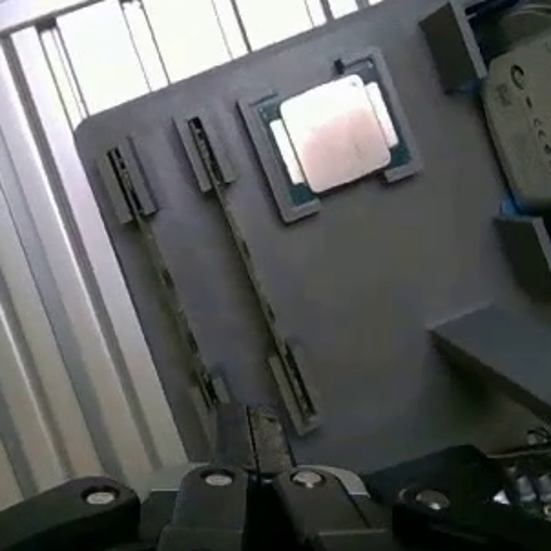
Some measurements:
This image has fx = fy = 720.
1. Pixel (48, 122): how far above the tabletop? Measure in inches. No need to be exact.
Its height is 0 inches.
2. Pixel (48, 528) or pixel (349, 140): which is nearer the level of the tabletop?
It's pixel (349, 140).
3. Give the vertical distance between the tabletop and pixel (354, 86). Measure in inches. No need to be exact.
It's 1 inch up.
